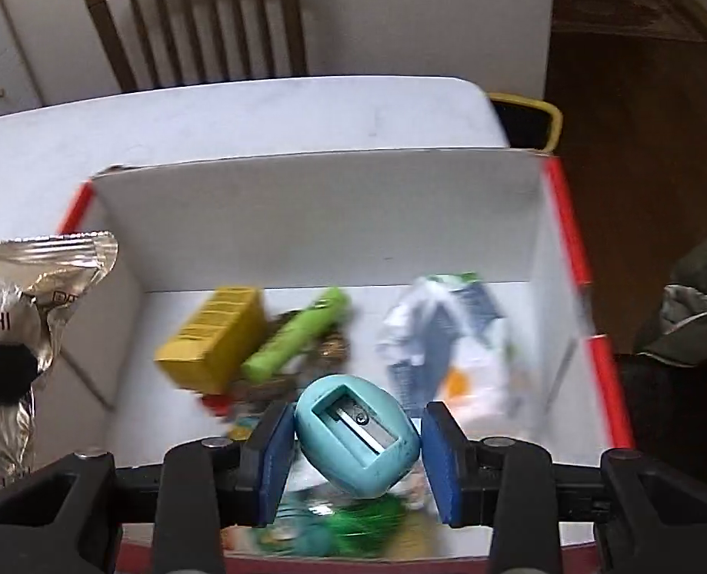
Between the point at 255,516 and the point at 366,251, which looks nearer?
the point at 255,516

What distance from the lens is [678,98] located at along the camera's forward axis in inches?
70.66

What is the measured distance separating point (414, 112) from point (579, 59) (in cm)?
183.4

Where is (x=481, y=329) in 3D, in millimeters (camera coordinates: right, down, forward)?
(62, 21, 276)

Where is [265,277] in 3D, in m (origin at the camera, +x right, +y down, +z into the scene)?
(-0.059, -0.007, 0.387)

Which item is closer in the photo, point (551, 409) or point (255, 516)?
point (255, 516)

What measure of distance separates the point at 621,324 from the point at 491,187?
1075 millimetres

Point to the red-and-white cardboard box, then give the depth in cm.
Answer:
(317, 197), 33.5 cm

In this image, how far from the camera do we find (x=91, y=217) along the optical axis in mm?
325

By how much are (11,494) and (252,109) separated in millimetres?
526

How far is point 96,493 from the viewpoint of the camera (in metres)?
0.08

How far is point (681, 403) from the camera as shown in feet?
2.03

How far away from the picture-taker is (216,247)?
36.9cm

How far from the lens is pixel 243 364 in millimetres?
323

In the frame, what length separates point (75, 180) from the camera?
512 millimetres

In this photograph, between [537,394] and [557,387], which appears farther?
[537,394]

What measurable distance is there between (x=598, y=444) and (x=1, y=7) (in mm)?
1489

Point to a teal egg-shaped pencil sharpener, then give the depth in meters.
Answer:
(359,435), 0.138 meters

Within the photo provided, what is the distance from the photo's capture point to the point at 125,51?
1115 mm
